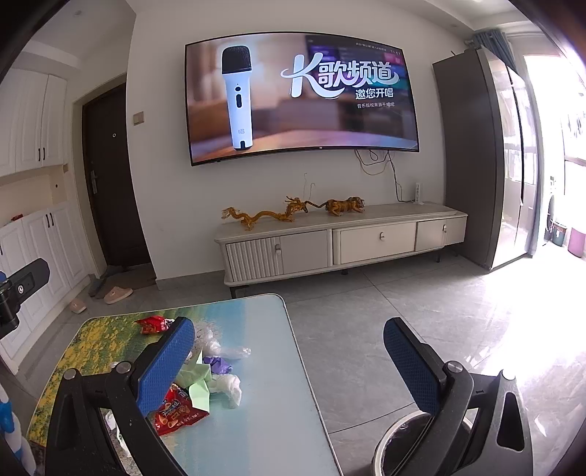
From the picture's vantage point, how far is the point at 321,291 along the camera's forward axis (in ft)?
4.39

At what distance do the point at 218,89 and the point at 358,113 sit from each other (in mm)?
878

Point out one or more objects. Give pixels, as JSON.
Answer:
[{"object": "round trash bin", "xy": [407, 439]}, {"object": "tall grey cabinet", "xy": [476, 157]}]

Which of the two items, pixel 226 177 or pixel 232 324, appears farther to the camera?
pixel 226 177

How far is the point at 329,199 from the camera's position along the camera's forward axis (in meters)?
1.44

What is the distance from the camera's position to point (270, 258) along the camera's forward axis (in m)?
1.23

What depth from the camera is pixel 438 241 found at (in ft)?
4.53

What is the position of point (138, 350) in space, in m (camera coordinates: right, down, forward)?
(-0.303, 0.193, 0.350)

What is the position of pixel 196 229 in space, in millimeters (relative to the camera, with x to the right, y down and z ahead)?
(-611, -171, 1392)

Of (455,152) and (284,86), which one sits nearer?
(284,86)

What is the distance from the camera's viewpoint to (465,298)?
104.4 centimetres

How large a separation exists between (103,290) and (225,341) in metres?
1.96

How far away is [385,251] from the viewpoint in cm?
135.0

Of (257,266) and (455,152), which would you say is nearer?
(257,266)

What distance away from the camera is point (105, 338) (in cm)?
37.4

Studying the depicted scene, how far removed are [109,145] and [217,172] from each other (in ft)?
4.94

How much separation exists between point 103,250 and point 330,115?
8.384ft

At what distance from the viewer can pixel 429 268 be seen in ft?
4.67
